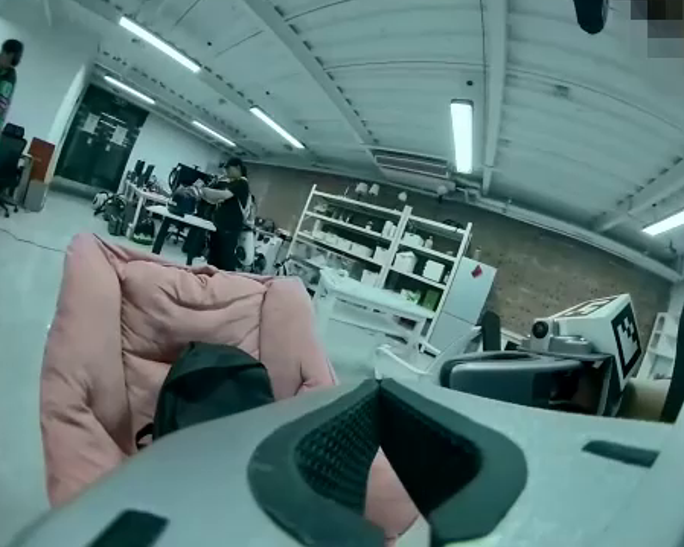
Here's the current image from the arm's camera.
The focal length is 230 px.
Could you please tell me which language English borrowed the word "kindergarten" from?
German
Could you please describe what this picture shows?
A tilted wide-angle view of a workshop-like room shows a pink padded chair with a black backpack on it, white shelves and tables behind, people in the background, and part of a gripper in the foreground.
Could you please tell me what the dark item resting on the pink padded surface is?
It is a black backpack.
At what distance from the camera does the backpack near (204, 381) appear in metres?
0.40 m from the camera.
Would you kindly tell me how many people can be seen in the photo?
Two people can be seen.
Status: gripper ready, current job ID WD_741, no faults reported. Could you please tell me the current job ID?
The current job ID is WD_741.
